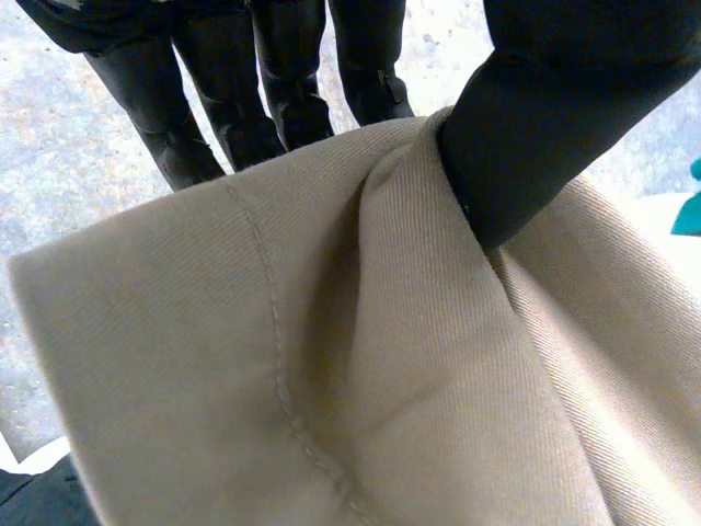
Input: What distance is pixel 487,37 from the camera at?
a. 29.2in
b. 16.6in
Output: a
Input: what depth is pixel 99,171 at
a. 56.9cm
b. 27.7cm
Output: a
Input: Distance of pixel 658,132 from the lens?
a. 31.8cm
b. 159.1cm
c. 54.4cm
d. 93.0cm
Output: d
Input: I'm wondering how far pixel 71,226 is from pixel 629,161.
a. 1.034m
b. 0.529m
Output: a
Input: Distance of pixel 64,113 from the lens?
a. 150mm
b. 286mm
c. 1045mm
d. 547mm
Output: d
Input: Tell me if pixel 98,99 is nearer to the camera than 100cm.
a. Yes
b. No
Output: a
